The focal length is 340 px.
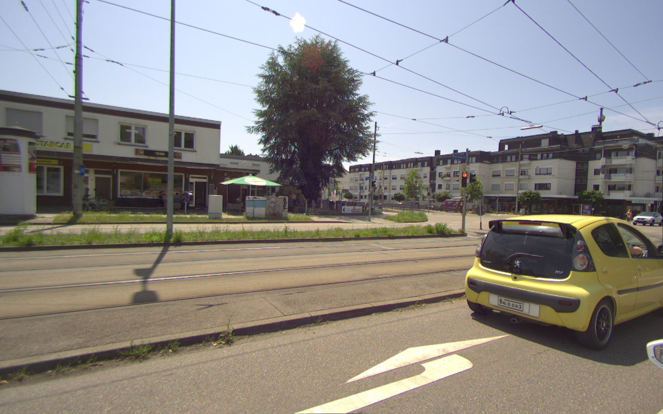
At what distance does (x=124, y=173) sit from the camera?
97.1 feet

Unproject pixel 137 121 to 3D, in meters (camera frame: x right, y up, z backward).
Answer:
(-13.89, 5.98, -24.07)

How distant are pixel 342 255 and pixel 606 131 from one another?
2964 inches

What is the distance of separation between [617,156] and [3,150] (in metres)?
76.1

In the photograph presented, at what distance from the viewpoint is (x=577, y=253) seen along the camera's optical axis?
12.7 feet

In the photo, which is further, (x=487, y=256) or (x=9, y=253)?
(x=9, y=253)

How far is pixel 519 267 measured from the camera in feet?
14.0

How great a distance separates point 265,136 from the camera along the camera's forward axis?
39.8 metres

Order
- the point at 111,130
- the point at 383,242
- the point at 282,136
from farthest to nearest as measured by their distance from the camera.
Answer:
the point at 282,136 > the point at 111,130 > the point at 383,242

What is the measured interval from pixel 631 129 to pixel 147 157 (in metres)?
77.5

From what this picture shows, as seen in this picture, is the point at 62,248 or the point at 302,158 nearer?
the point at 62,248

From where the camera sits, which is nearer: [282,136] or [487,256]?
[487,256]

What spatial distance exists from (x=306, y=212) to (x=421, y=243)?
1646 centimetres

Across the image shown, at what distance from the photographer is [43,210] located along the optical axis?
750 inches

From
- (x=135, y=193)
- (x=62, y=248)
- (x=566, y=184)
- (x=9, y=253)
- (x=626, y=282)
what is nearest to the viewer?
(x=626, y=282)

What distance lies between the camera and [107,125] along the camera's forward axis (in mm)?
23176

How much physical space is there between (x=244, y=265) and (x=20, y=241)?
18.5 feet

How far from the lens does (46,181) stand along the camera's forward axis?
23.5 metres

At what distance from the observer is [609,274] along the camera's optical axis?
3.94m

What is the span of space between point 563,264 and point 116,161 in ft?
94.0

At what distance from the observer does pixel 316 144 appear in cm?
3812

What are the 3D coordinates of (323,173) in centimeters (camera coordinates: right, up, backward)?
(-118, 387, -3820)

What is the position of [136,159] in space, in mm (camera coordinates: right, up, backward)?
(-13875, 3402, -23875)
